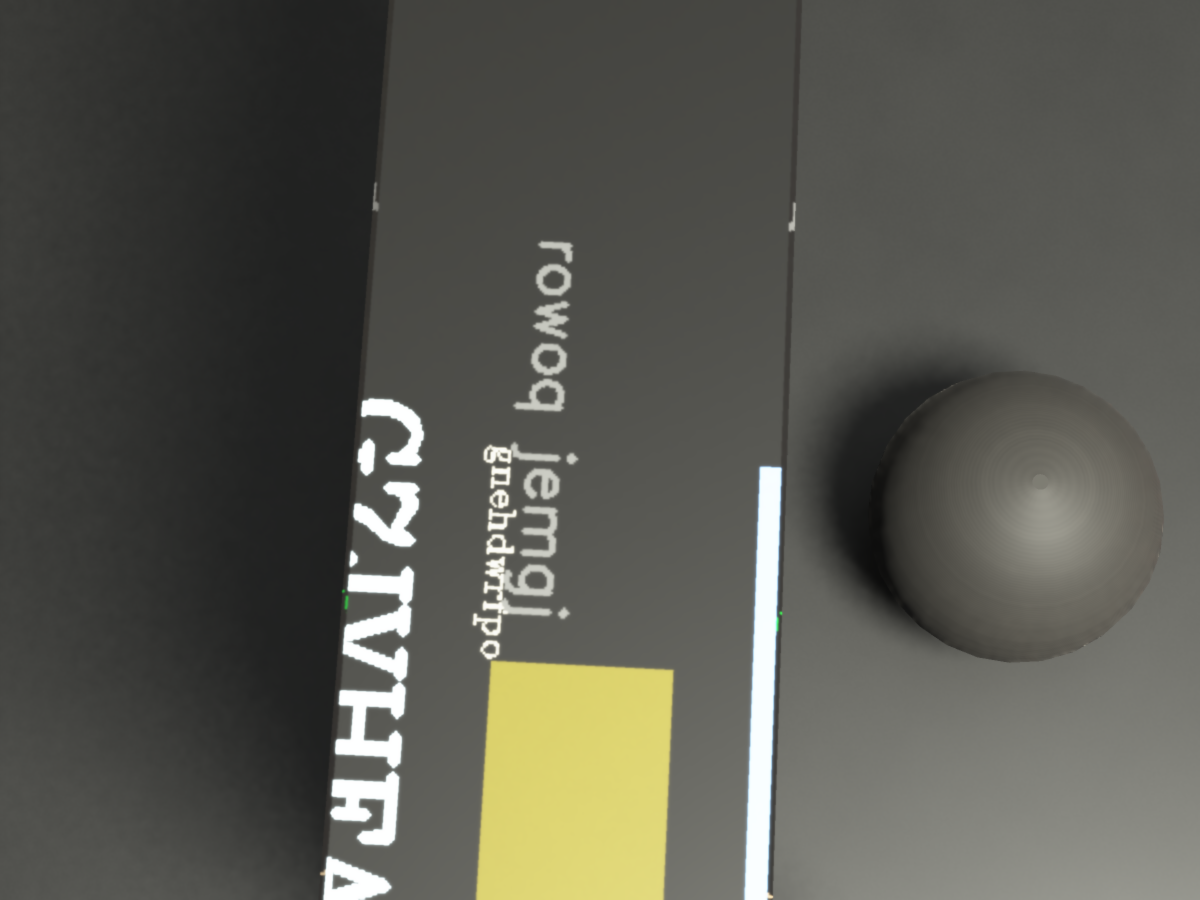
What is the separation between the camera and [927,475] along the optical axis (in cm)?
53.6

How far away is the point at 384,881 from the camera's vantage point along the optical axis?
29.2 centimetres

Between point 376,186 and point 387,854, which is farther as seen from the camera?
point 376,186

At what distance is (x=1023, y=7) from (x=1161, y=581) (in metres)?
0.153

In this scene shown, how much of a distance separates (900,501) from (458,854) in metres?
0.265

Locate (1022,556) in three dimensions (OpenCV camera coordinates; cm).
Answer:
(9.1, 2.3, 52.6)

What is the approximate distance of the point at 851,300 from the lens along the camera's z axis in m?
0.606

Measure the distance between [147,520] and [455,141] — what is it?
297mm

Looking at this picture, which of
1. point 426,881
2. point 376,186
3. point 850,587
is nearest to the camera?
point 426,881

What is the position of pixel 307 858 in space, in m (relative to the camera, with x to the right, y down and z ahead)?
(-0.069, 0.096, 0.572)

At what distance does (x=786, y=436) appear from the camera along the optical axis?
30.6cm

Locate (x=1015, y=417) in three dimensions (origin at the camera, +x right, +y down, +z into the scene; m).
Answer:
(0.091, -0.007, 0.534)

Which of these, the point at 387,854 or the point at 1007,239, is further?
the point at 1007,239

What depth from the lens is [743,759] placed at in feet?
0.970

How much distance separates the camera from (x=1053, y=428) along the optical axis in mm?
532

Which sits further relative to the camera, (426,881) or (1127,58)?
(1127,58)

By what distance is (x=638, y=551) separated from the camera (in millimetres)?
302

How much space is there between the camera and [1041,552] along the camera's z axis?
1.724ft

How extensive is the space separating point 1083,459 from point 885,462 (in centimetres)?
4.7

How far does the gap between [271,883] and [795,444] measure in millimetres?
164

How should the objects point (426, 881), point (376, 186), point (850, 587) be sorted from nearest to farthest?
1. point (426, 881)
2. point (376, 186)
3. point (850, 587)

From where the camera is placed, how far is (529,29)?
0.319m

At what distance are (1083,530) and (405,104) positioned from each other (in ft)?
0.834
